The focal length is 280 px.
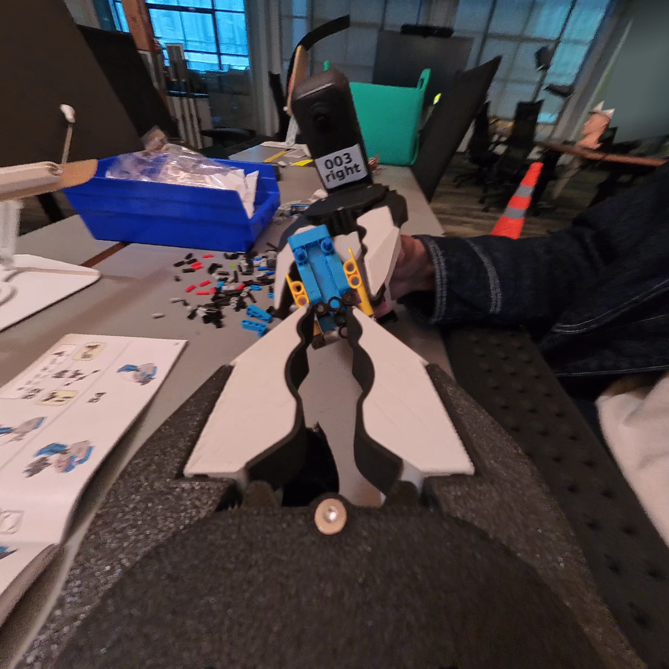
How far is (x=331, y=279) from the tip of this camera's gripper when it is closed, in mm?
17

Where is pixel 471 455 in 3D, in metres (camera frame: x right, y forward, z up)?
(0.032, 0.066, -0.029)

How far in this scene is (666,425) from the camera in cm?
25.9

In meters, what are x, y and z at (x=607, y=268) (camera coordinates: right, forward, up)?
(0.279, 0.286, 0.068)

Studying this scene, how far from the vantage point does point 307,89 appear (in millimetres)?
200

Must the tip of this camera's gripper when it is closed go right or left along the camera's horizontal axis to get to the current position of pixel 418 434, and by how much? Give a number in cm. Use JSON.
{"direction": "right", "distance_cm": 2.1}

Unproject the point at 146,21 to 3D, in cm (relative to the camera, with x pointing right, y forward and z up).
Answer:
(-193.3, 289.2, 322.9)

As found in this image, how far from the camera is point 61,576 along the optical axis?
157 millimetres

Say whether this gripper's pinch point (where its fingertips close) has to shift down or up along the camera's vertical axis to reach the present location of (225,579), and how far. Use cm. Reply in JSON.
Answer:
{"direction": "down", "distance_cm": 5.3}

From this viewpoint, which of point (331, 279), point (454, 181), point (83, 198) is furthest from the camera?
point (454, 181)

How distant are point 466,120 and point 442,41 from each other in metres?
5.259

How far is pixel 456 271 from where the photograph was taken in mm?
313

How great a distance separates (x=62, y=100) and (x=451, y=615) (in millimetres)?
523

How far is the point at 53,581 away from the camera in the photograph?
156 millimetres

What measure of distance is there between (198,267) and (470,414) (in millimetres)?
443

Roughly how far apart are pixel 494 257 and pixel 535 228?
11.103 ft

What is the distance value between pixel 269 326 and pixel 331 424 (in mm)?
148

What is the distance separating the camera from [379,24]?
4.839 metres

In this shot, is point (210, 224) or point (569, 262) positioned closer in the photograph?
point (569, 262)

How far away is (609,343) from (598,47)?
279.65 inches

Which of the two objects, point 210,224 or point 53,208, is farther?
point 53,208

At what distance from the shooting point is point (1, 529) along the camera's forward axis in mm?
166

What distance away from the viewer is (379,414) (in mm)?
76

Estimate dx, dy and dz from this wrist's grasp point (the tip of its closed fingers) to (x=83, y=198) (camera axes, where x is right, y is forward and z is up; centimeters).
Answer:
(-38.2, 27.6, 19.4)

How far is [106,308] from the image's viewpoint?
13.42 inches

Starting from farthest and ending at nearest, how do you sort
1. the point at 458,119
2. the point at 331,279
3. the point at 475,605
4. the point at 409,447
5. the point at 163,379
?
the point at 458,119 > the point at 163,379 > the point at 331,279 > the point at 409,447 > the point at 475,605

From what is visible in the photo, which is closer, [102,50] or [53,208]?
[102,50]
